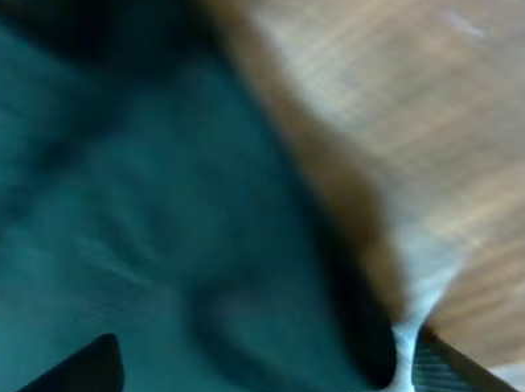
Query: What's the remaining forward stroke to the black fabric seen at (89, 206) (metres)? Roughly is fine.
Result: 0.02 metres
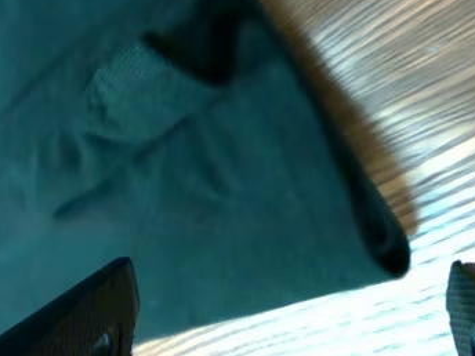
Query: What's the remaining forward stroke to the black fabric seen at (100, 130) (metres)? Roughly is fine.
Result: 0.08 metres
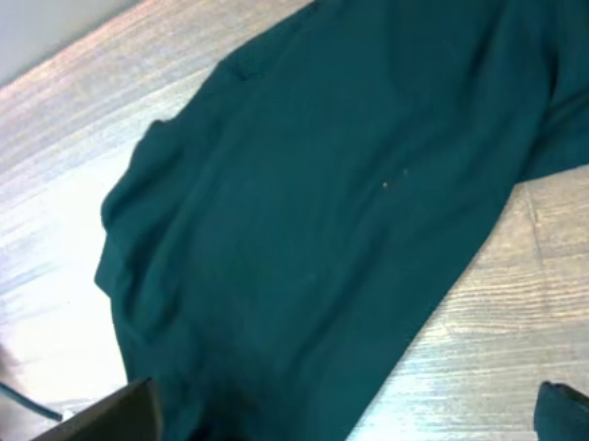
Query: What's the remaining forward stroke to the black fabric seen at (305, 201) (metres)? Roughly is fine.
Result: 0.28 metres
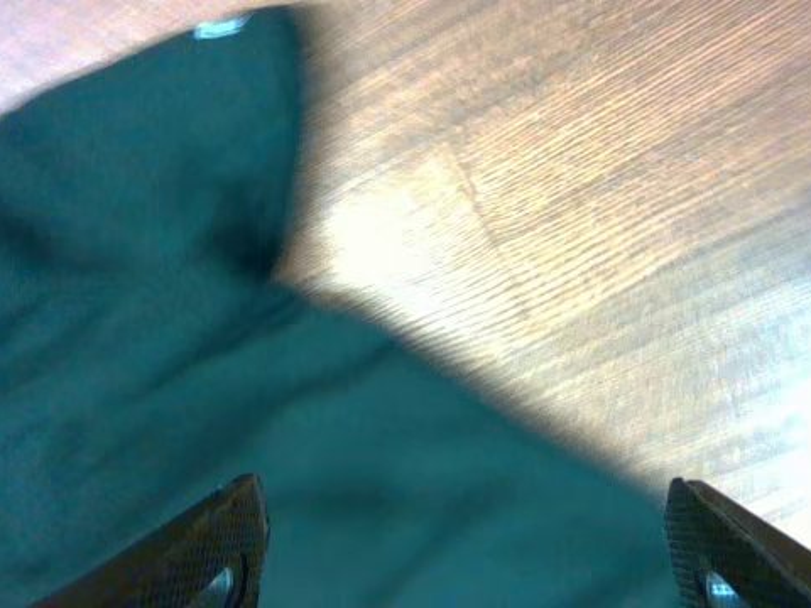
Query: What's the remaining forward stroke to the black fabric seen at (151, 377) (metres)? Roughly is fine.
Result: 0.17 metres
